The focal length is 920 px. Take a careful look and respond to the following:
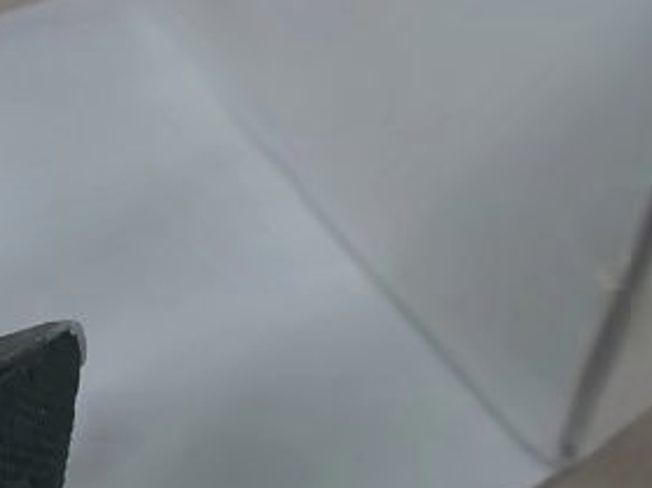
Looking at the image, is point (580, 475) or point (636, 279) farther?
point (580, 475)

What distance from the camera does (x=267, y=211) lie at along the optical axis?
16.8 centimetres

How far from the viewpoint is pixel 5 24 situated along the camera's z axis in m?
0.205

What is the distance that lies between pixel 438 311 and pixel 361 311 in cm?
1.6

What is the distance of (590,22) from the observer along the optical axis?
86 mm

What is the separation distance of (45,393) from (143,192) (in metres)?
0.086

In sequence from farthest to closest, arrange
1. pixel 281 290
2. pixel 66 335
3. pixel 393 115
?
pixel 281 290 > pixel 393 115 > pixel 66 335

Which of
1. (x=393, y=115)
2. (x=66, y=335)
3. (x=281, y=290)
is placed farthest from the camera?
(x=281, y=290)

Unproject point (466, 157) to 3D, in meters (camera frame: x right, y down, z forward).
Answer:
(0.017, -0.011, 0.113)

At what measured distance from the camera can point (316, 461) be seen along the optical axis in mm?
136

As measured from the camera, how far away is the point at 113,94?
0.189 meters

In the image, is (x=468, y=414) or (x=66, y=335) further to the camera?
(x=468, y=414)

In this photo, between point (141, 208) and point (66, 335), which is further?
point (141, 208)

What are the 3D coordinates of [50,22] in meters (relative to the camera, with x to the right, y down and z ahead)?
(-0.062, -0.049, 0.205)

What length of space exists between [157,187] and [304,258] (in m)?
0.033

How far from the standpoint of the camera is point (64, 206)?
0.171m

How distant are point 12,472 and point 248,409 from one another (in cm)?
6.5

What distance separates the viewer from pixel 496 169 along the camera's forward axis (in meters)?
0.109

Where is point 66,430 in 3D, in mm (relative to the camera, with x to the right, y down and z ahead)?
(-27, 20, 96)

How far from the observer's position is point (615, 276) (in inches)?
3.90

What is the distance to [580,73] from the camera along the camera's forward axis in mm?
90
